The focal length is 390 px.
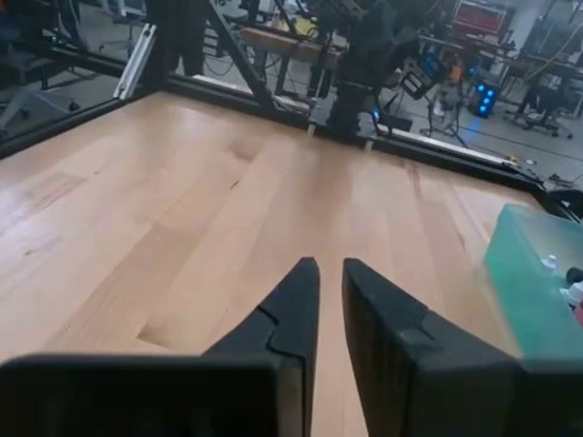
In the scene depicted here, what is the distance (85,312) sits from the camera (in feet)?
0.85

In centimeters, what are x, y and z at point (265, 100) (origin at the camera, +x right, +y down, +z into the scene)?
(-4.8, -21.9, 72.5)

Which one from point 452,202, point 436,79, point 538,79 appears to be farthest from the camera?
point 538,79

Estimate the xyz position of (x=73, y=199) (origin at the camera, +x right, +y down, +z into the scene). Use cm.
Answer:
(-20.7, -1.8, 36.9)

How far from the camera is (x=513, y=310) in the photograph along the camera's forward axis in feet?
1.21

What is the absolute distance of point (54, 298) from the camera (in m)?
0.26

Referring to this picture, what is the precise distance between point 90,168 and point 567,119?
4.64m

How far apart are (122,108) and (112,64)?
8.45 inches

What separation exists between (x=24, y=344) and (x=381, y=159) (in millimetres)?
593

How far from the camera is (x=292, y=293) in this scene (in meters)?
0.08

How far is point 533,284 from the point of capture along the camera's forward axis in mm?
344

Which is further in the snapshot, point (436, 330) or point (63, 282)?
point (63, 282)

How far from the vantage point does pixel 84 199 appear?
37.3 cm

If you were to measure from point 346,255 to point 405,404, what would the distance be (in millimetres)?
335

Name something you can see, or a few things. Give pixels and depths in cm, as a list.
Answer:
- tray wall [542, 287]: 33.1 cm

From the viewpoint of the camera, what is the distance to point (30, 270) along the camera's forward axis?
281mm

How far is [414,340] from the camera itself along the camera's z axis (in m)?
0.06
